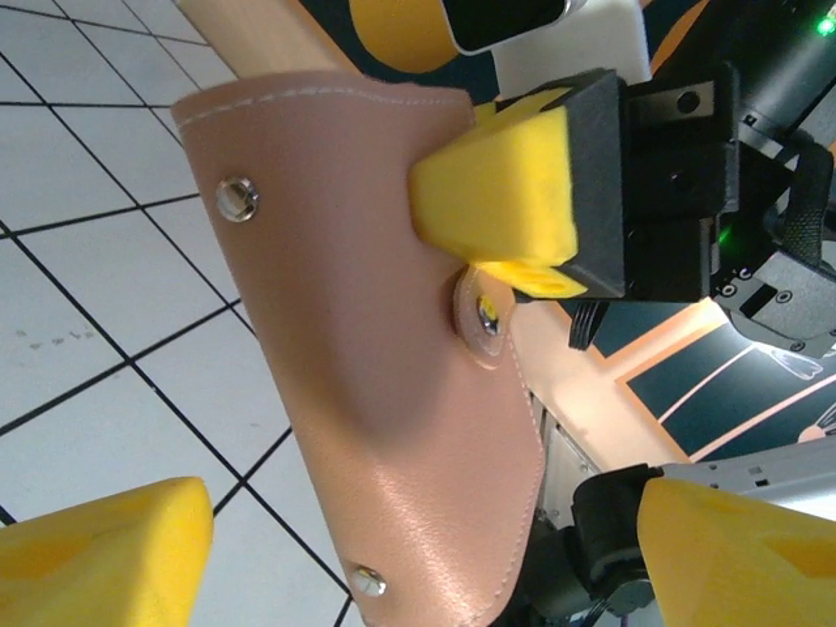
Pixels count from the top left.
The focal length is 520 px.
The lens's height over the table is 10.7 inches.
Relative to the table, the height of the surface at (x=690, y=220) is 10.9 inches.
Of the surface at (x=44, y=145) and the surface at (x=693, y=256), the surface at (x=44, y=145) is lower.
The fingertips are 8.4 inches off the table.
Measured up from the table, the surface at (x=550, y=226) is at 10.0 inches.
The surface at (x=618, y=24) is 11.7 inches above the table.
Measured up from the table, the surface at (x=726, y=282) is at 10.9 inches.
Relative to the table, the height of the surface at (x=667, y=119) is 11.4 inches.
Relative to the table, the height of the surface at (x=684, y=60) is 12.4 inches.
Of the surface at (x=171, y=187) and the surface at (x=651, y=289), the surface at (x=651, y=289) is higher.
